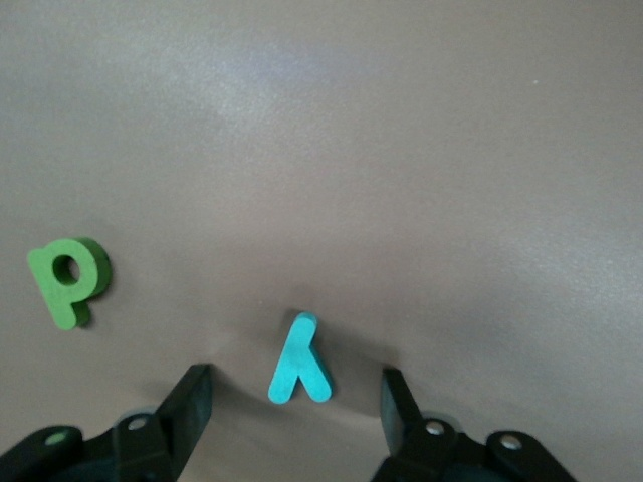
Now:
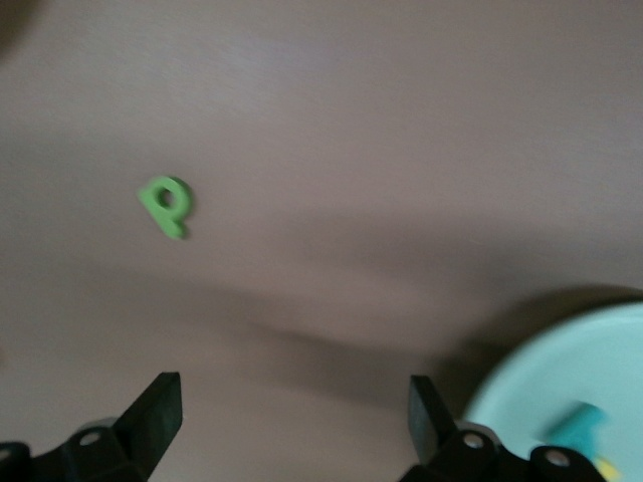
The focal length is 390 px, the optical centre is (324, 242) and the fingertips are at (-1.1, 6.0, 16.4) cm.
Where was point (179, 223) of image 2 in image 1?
[81, 306]
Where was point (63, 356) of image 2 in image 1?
out of view
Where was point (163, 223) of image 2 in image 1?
[55, 306]
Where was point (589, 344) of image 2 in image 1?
out of view
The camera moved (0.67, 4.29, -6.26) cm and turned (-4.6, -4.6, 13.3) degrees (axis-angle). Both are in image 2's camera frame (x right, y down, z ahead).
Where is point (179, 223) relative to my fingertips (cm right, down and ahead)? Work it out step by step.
In image 1: (81, 306)
Lens distortion: small
Without the rotation = (81, 306) rotated by (4.6, 4.6, -13.3) degrees = (142, 320)
Shift in y = 320 - 223 = 97 px
Pixels from centre = 320 - 242 = 78 px
Depth = (focal length * move down - pixels from centre * move ahead) / shift = (390 * 4.29 - 78 * (-6.26)) / 97 = (1673.1 - (-488.28)) / 97 = 2161.38 / 97 = 22.3 cm
Right of the camera = (x - centre x) * depth / focal length = (179 - 324) * 22.3 / 390 = -8.3 cm
Down from the camera = (y - centre y) * depth / focal length = (223 - 242) * 22.3 / 390 = -1.1 cm
From the fingertips = (right, down, depth) - fingertips = (-8.3, -1.1, 22.3) - (-1.1, 6.0, 16.4) = (-7.2, -7.1, 5.9) cm
Between the fingers? no
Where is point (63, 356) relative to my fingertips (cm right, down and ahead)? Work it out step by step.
In image 1: out of view, so can't triangulate
Estimated depth ≈ 25.1 cm
Right of the camera ≈ -17.0 cm
Down from the camera ≈ 7.5 cm
From the fingertips = (right, down, depth) - fingertips = (-17.0, 7.5, 25.1) - (-1.1, 6.0, 16.4) = (-15.9, 1.5, 8.7) cm
Between the fingers? no
